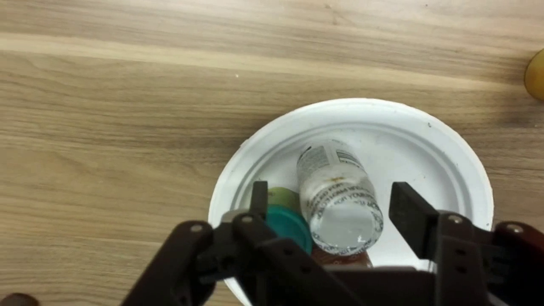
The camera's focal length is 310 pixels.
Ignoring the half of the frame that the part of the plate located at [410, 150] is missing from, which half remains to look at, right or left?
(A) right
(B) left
A
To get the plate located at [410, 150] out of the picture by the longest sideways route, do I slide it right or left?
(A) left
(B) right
A
